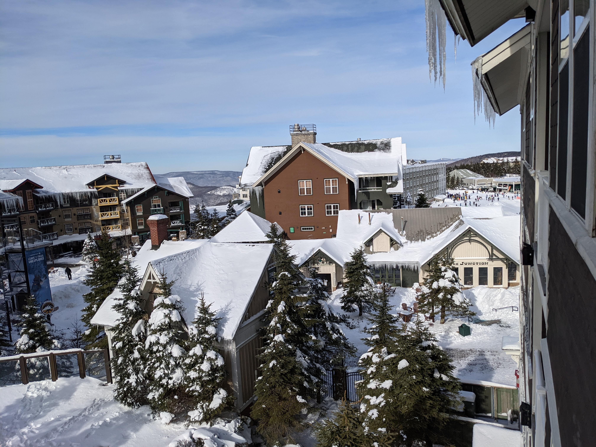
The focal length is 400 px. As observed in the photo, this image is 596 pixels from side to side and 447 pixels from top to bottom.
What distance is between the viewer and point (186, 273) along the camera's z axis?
13586 millimetres

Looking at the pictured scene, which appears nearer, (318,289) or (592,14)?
(592,14)

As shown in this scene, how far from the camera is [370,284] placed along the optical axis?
73.5ft

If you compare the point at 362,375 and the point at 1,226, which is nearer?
the point at 362,375

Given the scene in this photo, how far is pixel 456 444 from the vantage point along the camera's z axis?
37.6 ft

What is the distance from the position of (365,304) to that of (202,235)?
2010 centimetres

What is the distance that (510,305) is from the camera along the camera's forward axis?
22.1m

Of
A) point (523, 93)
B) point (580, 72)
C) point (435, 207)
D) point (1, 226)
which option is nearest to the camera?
point (580, 72)

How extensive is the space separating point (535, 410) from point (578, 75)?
366cm

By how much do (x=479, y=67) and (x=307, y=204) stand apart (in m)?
30.7

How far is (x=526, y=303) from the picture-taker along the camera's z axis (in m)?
7.80

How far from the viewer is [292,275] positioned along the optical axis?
47.3 ft

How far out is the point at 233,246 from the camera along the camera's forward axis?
1495 centimetres

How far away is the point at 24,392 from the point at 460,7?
15628 millimetres

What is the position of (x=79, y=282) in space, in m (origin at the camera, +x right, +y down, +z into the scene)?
(-17.93, 4.81, 32.94)

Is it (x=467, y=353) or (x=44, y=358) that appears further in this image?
(x=467, y=353)

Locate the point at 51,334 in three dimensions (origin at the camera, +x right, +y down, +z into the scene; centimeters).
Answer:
(-1090, 490, 1775)

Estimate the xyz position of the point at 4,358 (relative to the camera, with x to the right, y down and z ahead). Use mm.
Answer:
(-9824, 4527, 13477)

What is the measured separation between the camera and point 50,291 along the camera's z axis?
28.2m

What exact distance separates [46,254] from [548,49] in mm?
35849

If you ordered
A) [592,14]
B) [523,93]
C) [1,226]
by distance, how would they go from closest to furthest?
[592,14] → [523,93] → [1,226]

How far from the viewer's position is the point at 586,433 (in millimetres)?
1547

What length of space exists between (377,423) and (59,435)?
27.4 ft
